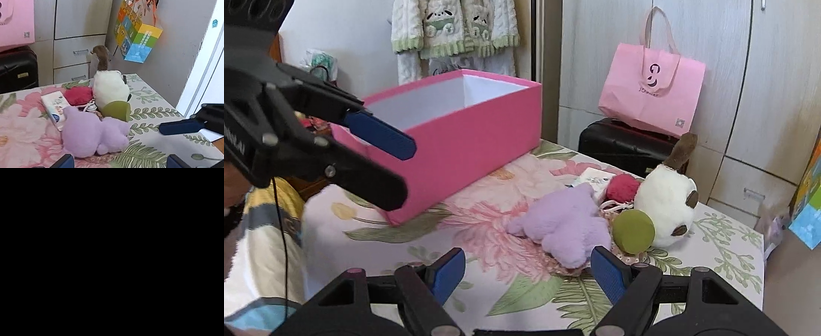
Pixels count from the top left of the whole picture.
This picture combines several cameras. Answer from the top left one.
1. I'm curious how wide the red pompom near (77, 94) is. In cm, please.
3.6
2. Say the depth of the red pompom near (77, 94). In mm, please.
368
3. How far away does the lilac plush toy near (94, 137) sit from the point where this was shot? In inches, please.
11.2
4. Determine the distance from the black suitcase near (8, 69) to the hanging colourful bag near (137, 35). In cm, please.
55.2
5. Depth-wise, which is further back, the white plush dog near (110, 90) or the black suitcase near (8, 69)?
black suitcase
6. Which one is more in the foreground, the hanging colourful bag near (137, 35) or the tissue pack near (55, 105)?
tissue pack
